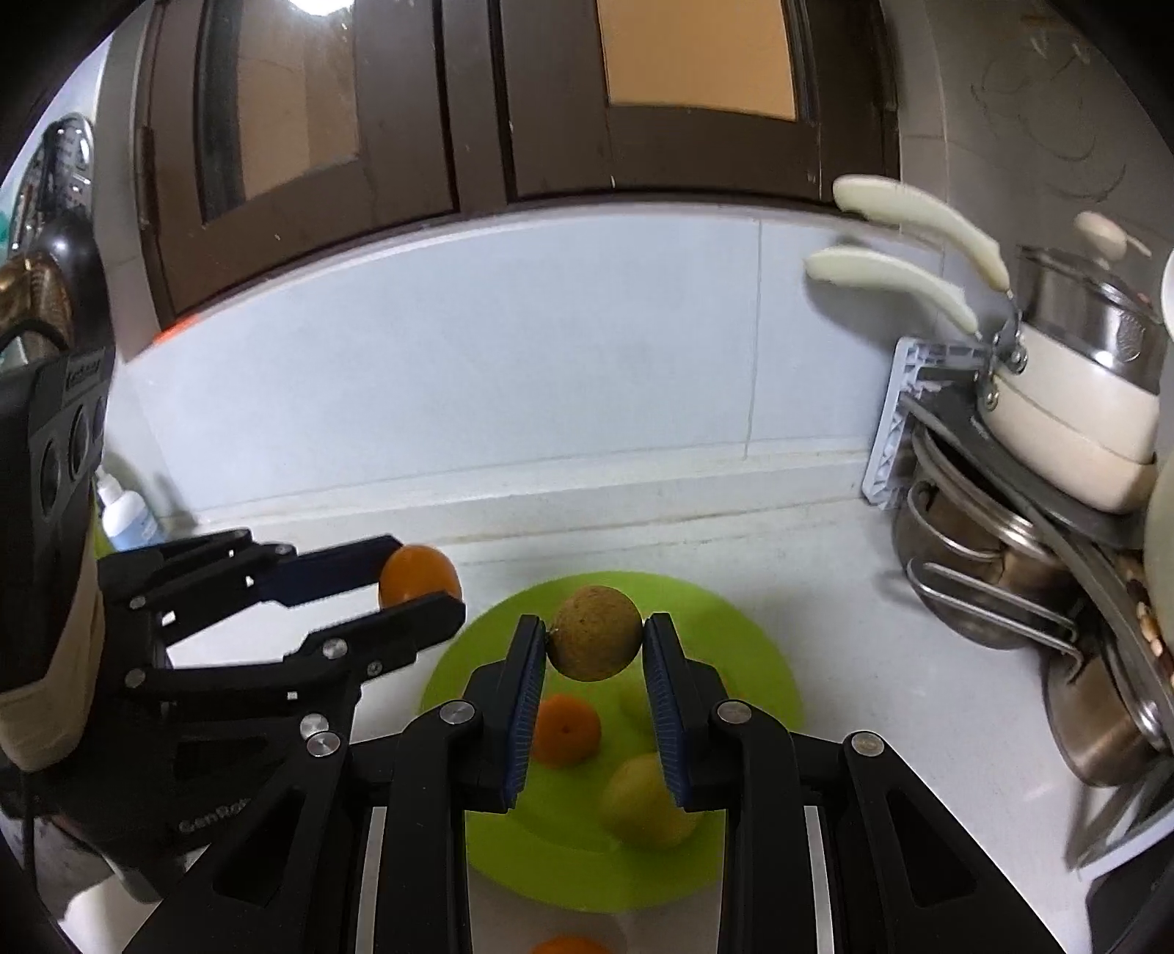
Operator: If a tracker's offset is estimated x minus true x (rightward positive), and it put the estimate on the large orange seen at (x=417, y=571) when the truth was the small brown round fruit seen at (x=596, y=630), is the offset positive or negative?
A. positive
B. negative
Robot: B.
Operator: From the camera's view, to catch the large orange seen at (x=417, y=571) before it topples sideways into the small brown round fruit seen at (x=596, y=630), put the support on its left or right side?
A. left
B. right
Robot: B.
